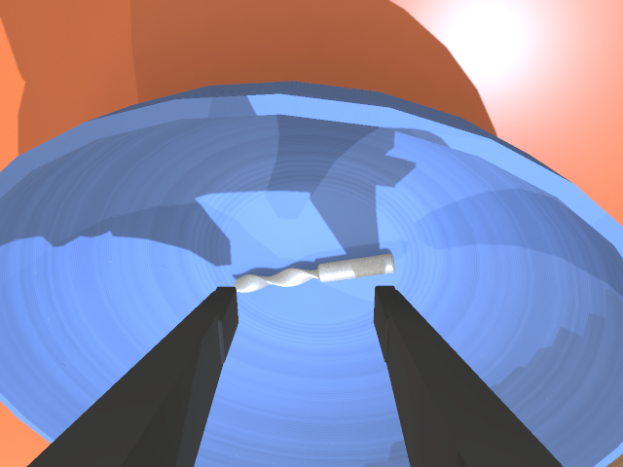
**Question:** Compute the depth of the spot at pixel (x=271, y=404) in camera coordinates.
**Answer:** 18.7 cm

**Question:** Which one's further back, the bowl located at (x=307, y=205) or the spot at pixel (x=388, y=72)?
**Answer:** the bowl located at (x=307, y=205)

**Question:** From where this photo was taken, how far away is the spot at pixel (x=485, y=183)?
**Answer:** 10.4 cm

